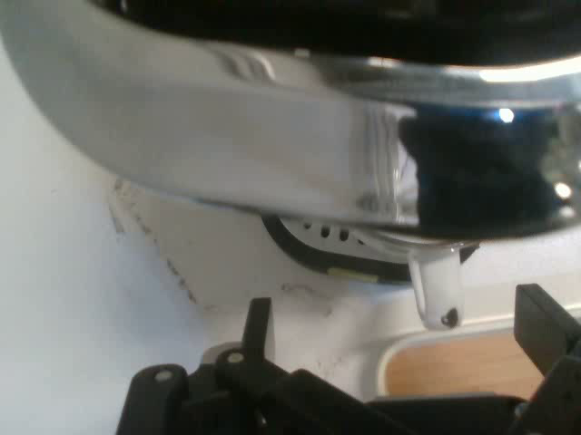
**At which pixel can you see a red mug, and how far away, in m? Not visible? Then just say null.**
null

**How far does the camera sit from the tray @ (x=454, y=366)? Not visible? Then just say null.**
0.256 metres

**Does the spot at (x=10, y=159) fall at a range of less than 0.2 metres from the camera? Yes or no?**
no

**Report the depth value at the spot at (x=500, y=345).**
0.256 metres

